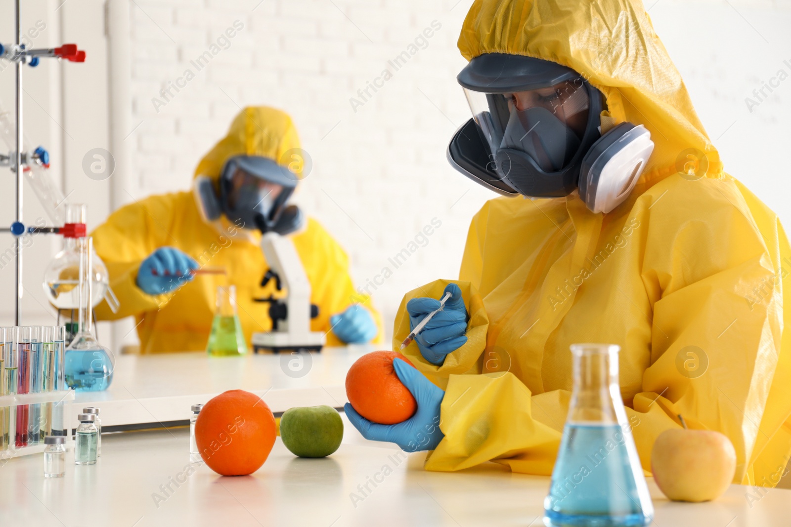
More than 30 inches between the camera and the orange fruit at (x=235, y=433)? Yes
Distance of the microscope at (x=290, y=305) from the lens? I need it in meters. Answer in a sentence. From the viewpoint of this photo, the microscope at (x=290, y=305) is 2.322 meters away.
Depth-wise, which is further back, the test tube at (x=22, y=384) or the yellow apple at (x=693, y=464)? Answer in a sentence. Looking at the test tube at (x=22, y=384) and the yellow apple at (x=693, y=464), the one further back is the test tube.
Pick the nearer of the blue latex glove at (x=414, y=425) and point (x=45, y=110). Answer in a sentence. Weighing the blue latex glove at (x=414, y=425) against point (x=45, y=110) for camera distance, the nearer is the blue latex glove at (x=414, y=425).
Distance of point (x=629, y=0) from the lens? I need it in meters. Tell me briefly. Point (x=629, y=0) lies at roughly 1.356 meters from the camera.
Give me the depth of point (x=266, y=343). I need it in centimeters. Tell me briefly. The distance between the lens and point (x=266, y=343) is 230.9 centimeters.
